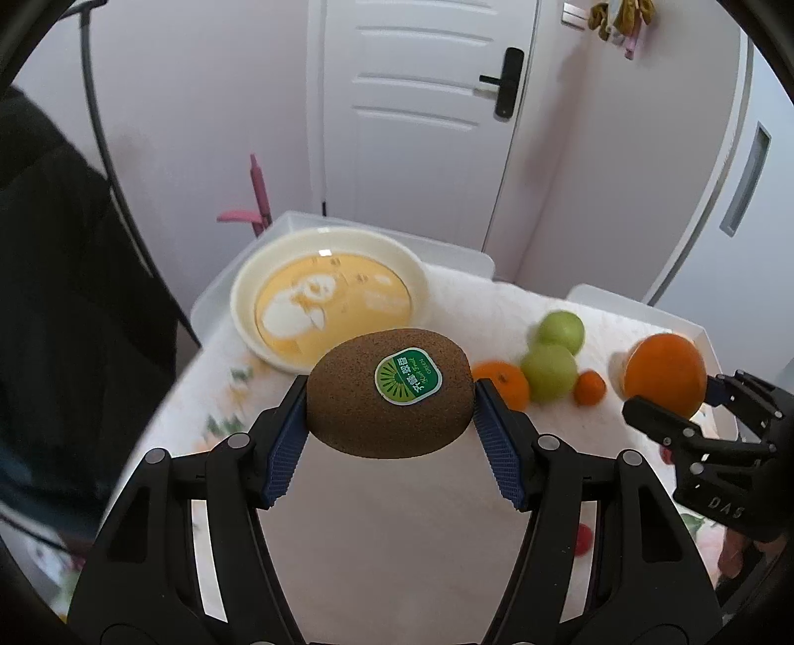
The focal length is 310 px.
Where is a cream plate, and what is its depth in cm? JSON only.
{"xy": [420, 283], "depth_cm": 30.7}
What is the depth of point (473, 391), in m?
0.098
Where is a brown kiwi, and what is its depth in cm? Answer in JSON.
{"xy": [358, 417], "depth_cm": 8.2}
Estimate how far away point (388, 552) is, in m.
0.155
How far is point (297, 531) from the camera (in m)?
0.160
